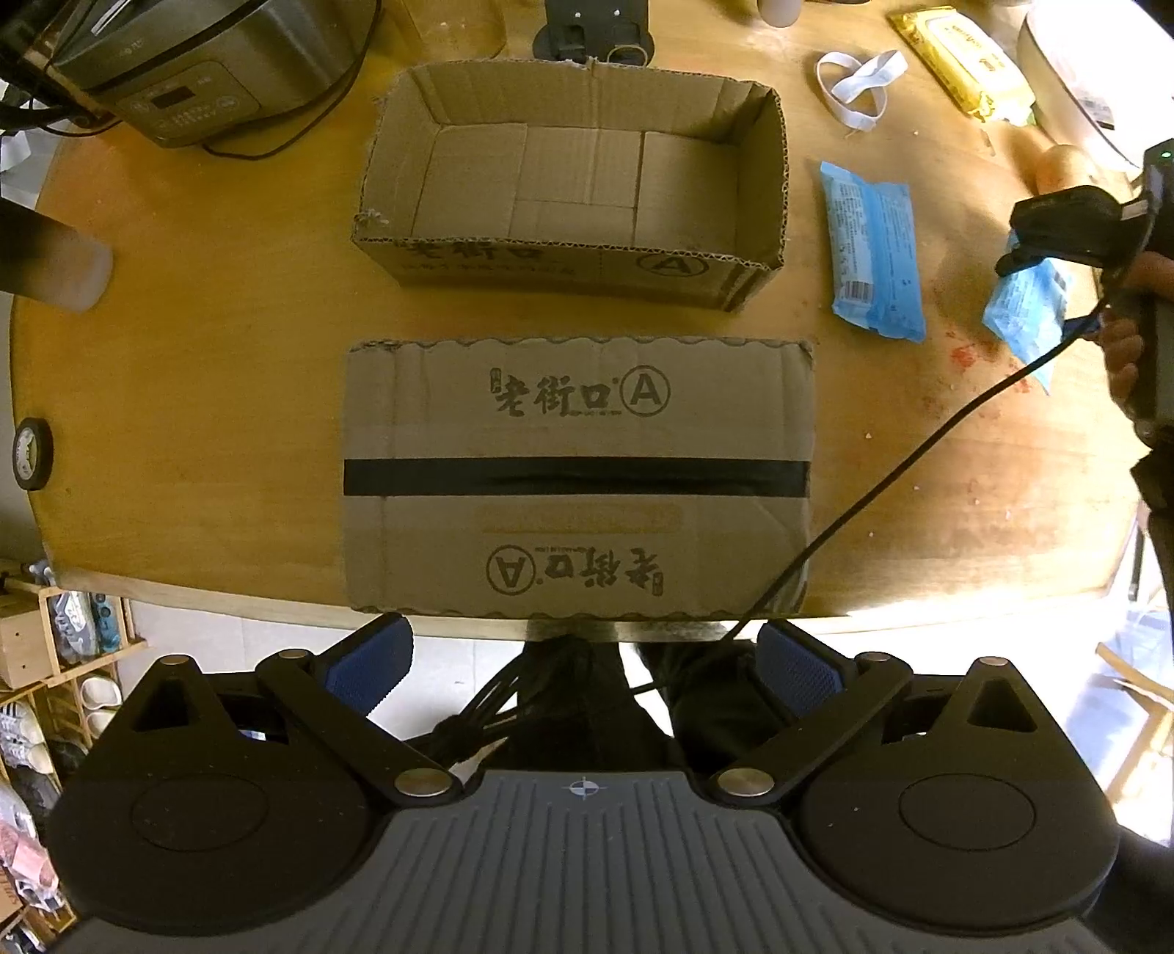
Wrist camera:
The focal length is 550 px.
The real-world distance between the packet located at (1023, 316) and the flat cardboard lid located at (579, 470) is approximately 13 inches.
The width of the flat cardboard lid is 5 inches.
The nearer to the camera, of the flat cardboard lid and the open cardboard box, is the flat cardboard lid.
